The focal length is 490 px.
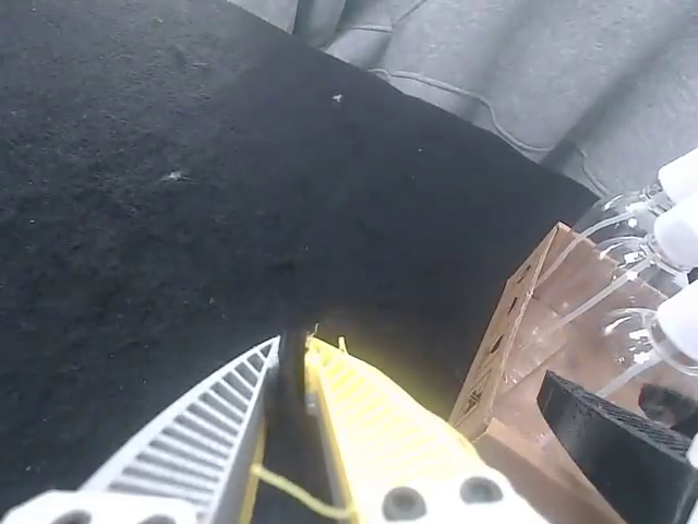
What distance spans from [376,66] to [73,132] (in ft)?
1.335

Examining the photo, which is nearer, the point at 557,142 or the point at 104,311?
the point at 104,311

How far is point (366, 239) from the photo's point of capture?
1.019ft

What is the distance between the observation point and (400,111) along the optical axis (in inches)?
16.75

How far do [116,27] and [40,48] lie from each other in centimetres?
6.2

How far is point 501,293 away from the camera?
1.039 ft

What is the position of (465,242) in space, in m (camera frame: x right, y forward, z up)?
(0.087, 0.337, 0.009)

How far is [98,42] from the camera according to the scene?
350 millimetres

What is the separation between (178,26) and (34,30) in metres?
0.104

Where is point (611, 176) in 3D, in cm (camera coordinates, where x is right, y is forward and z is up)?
(34.7, 63.0, 10.1)

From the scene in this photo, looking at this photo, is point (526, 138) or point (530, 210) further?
point (526, 138)

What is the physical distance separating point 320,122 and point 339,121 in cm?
1.7

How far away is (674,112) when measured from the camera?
0.566m

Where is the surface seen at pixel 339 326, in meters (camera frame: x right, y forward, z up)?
(0.001, 0.260, -0.037)

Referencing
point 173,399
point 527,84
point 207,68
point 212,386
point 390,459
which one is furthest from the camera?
point 527,84

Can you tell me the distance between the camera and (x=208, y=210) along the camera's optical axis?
11.30 inches

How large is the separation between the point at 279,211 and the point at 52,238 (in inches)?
4.79

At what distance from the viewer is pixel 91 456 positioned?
18.8cm

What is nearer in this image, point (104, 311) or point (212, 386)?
point (212, 386)

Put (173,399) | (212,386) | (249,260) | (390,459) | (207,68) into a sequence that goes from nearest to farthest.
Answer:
(390,459) < (212,386) < (173,399) < (249,260) < (207,68)

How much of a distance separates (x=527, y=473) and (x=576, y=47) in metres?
0.506

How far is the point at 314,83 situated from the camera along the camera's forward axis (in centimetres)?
41.3

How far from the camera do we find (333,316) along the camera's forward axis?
26.4cm
